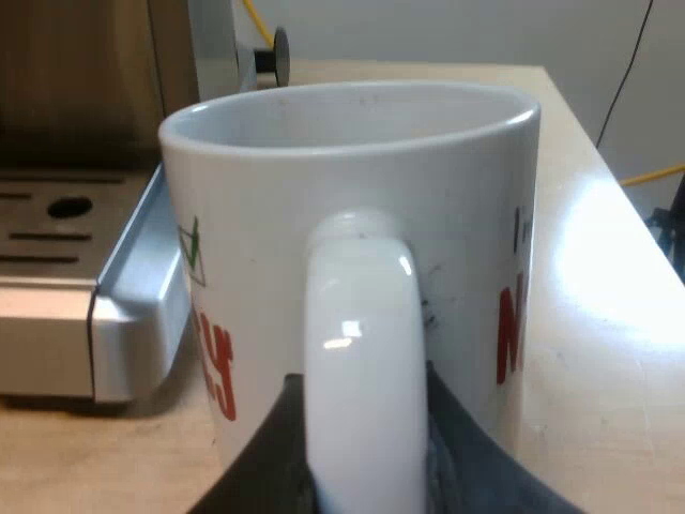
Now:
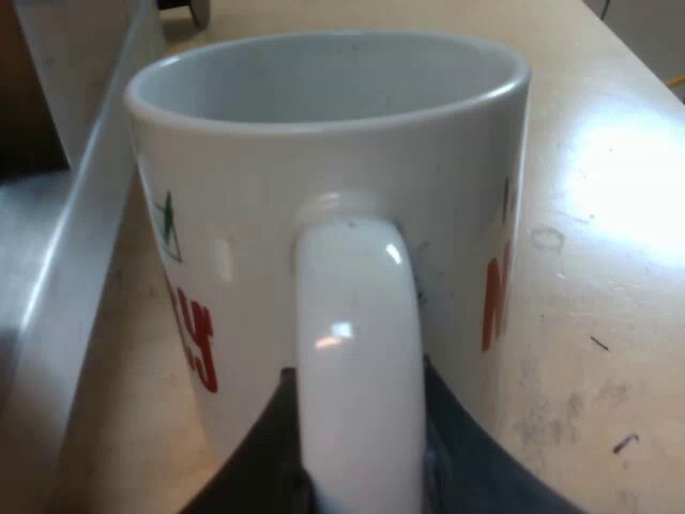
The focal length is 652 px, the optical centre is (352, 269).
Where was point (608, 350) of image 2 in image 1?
hidden
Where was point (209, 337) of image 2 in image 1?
moved
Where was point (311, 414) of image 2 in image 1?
moved
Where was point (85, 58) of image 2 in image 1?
hidden
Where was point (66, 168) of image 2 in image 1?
hidden
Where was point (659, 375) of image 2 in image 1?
[536, 322]
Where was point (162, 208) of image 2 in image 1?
moved
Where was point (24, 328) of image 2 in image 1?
hidden
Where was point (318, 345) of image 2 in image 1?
moved
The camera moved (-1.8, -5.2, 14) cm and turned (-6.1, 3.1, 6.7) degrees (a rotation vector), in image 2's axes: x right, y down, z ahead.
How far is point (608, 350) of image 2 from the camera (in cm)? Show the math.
In image 1: hidden, so can't triangulate
Depth by eye ~ 21.3 cm
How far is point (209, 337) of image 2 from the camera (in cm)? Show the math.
In image 1: it moved, so can't triangulate
Depth by eye ~ 13.7 cm
